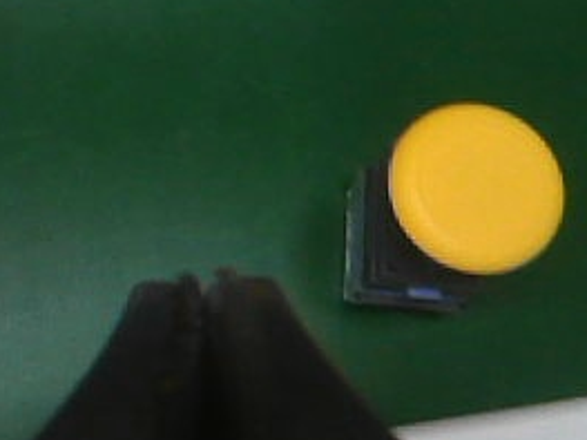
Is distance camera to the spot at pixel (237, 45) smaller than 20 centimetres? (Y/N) N.
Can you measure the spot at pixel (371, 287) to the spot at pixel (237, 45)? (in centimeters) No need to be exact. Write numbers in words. Eight centimetres.
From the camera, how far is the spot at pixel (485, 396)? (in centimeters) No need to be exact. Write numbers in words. Thirty-one centimetres.
